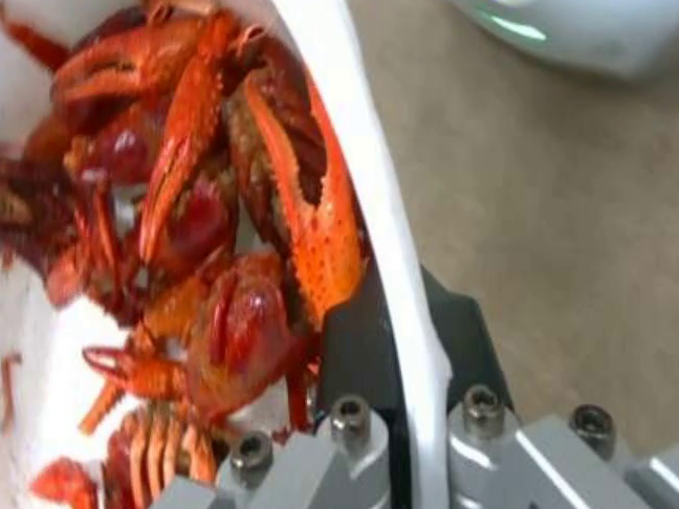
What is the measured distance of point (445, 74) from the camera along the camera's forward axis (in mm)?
875

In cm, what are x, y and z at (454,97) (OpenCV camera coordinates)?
(19.6, -20.0, 86.9)

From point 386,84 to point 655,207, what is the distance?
1.503 ft

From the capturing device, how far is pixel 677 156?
0.705 metres

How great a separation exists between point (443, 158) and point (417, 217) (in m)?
0.090

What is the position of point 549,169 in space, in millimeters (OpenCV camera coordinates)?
(330, -100, 796)

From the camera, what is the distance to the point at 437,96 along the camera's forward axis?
0.884m

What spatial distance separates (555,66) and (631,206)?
0.195 m

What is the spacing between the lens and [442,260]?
0.894 m

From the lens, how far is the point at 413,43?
901 millimetres

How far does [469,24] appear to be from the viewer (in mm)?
849

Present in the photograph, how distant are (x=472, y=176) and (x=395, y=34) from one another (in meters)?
0.240

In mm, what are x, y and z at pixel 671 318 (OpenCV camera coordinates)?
(472, 69, 718)

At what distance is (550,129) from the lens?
792 mm

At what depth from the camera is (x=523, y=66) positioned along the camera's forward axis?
0.806 meters

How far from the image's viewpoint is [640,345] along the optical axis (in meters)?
0.740

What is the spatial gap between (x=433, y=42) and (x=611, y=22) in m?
0.363

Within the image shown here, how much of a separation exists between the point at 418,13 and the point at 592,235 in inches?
15.89
